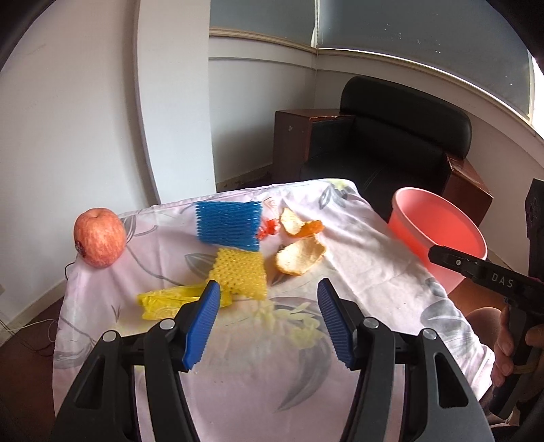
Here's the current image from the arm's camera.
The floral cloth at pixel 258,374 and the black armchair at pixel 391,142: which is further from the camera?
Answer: The farther one is the black armchair.
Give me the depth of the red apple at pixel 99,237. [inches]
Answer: I'd say 7.8 inches.
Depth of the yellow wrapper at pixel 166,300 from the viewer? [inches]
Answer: That's 6.6 inches.
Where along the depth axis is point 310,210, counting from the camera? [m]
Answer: Its depth is about 0.335 metres.
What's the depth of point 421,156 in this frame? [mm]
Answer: About 796 millimetres from the camera.
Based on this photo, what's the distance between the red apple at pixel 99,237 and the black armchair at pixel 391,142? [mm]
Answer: 1178 millimetres
